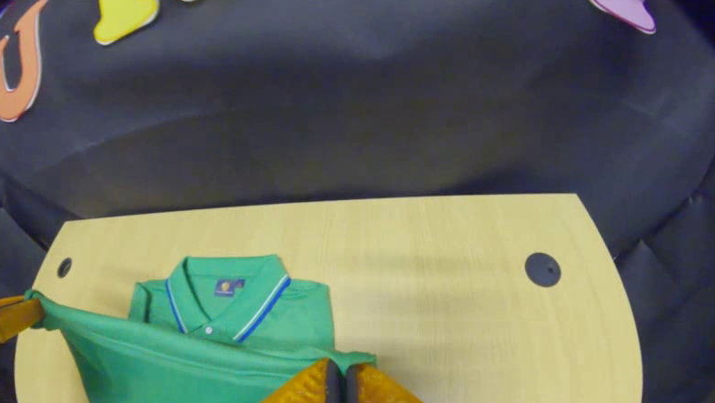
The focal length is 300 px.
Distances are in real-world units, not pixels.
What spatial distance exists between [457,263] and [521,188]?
19.1 cm

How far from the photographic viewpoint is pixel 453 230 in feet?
1.251

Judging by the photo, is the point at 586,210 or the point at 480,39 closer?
the point at 480,39

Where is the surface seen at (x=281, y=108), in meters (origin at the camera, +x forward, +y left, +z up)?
(0.313, 0.085, 0.123)

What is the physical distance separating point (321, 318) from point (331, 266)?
0.079 metres

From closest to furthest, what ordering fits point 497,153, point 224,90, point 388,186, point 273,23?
point 273,23, point 224,90, point 497,153, point 388,186

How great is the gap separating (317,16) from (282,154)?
0.669 ft

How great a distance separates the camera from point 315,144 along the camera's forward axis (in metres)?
0.357

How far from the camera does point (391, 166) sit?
1.268ft

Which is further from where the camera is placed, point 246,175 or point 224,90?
point 246,175

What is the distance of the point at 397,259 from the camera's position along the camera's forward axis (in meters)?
0.354

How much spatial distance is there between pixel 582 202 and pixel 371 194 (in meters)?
0.392

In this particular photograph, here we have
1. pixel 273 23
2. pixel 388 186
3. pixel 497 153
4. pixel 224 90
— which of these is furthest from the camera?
pixel 388 186

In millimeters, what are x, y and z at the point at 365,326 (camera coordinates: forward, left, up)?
(289, -11, -151)

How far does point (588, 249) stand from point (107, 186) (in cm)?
81.0

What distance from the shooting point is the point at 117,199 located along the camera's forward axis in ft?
1.366

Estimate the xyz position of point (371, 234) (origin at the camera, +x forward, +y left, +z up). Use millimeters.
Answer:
(388, -19, -49)

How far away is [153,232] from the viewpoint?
419 mm

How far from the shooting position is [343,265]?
35.3 centimetres

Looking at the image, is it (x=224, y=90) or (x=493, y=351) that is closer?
(x=493, y=351)

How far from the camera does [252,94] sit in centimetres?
29.5

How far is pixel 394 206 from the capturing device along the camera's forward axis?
42.4 centimetres

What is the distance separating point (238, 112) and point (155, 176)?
0.206 metres
